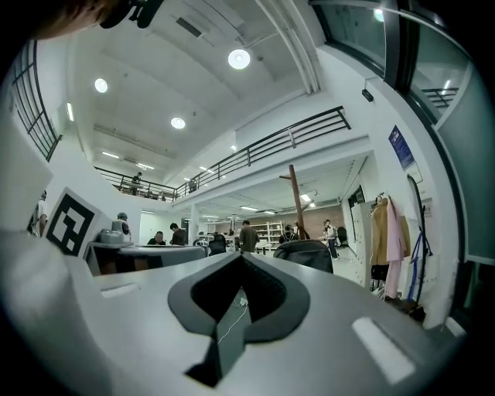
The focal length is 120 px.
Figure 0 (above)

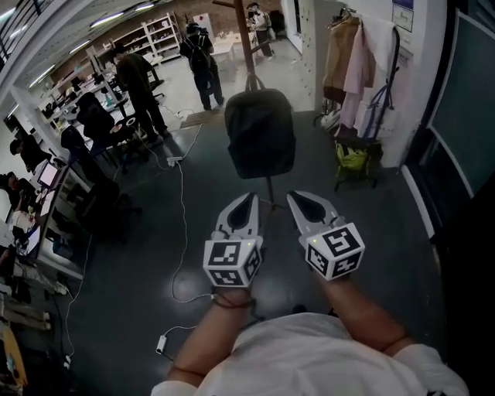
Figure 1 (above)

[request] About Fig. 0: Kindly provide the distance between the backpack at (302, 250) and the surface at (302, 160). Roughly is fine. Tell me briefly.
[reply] ~2.1 meters
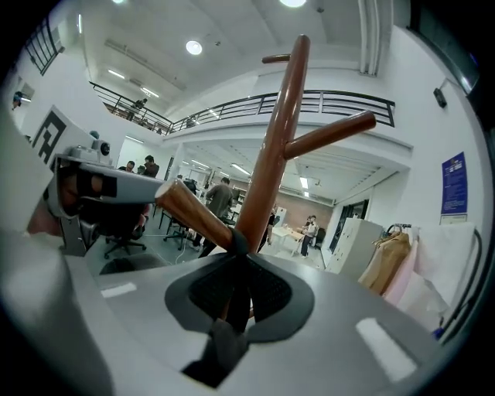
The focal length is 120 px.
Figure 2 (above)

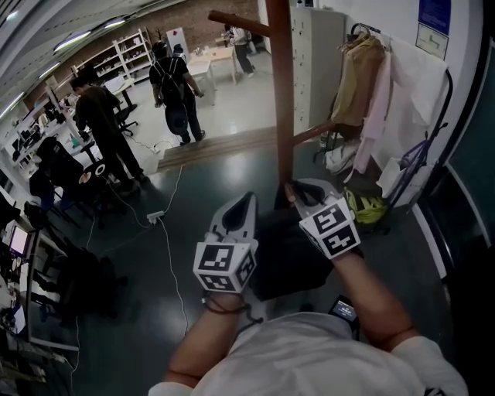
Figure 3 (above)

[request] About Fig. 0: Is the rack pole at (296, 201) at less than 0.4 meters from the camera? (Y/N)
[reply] N
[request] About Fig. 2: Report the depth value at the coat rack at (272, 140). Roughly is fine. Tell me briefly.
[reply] 0.1 meters from the camera.
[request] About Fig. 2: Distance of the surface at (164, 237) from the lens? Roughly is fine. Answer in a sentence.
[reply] That's 2.2 meters.
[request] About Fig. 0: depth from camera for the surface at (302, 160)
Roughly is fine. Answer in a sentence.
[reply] It's 2.2 meters away.
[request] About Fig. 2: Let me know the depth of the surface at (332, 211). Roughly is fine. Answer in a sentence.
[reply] I'd estimate 5.4 meters.
